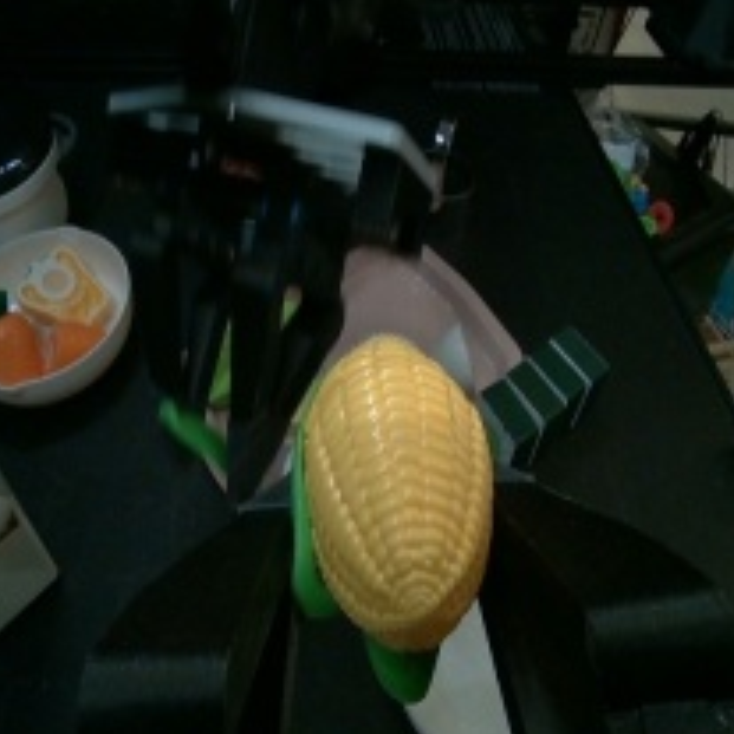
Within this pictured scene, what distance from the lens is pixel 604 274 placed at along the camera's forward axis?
48.1 centimetres

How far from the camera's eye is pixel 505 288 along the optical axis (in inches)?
18.13

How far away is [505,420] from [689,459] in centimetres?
15.0

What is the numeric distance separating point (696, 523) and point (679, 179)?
0.700m

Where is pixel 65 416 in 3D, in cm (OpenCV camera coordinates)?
(-19.5, 2.4, 35.8)

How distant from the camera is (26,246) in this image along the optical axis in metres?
0.390

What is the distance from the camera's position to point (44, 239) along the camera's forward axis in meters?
0.395

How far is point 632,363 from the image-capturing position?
1.403 feet

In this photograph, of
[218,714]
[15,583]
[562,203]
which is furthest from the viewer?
[562,203]

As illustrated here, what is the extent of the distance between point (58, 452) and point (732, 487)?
0.443 m

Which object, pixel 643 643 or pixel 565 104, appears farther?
pixel 565 104

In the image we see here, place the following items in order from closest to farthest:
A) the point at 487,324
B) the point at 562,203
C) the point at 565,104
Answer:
the point at 487,324
the point at 562,203
the point at 565,104

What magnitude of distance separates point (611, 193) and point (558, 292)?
0.141 meters

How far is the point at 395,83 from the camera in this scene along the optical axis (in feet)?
2.039

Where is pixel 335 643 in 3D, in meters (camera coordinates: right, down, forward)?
(-0.017, 0.113, 0.299)

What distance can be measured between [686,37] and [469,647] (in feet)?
2.206

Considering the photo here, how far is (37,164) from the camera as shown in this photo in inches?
15.76

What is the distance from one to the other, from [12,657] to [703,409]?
0.460m

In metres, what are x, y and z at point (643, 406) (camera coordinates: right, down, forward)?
(0.204, 0.022, 0.406)

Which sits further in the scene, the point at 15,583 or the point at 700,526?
the point at 700,526

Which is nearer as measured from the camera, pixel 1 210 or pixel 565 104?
pixel 1 210

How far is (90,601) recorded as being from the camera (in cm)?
29.8

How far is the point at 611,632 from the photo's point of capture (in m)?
0.071
